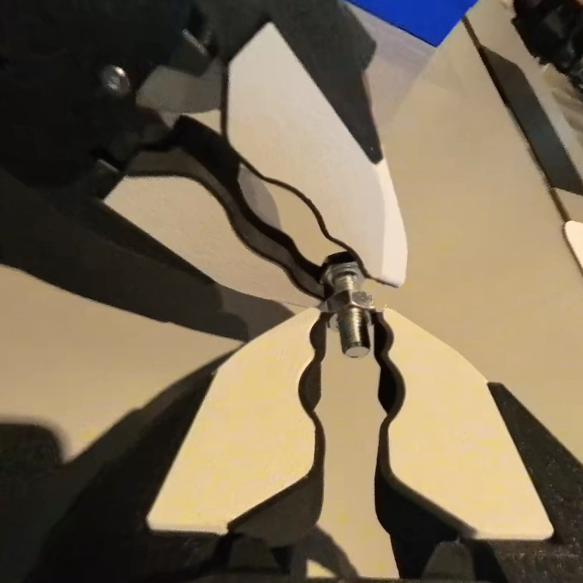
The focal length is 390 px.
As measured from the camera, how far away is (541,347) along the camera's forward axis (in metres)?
0.289

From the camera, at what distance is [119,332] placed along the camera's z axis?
0.586ft

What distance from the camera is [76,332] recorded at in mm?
173

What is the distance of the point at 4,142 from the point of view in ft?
0.365

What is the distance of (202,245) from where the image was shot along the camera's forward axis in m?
0.132

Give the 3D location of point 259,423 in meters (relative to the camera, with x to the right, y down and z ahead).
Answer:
(-0.006, 0.028, 0.079)

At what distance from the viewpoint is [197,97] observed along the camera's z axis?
0.414ft

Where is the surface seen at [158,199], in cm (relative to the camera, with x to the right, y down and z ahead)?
(-3.6, -2.5, 12.2)

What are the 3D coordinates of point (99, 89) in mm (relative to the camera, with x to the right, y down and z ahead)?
(-41, -43, 101)

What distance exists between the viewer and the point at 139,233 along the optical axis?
13.1 centimetres

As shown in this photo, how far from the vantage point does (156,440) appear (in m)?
0.078

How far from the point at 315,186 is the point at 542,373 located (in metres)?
0.265

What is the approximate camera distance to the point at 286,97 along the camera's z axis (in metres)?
0.100
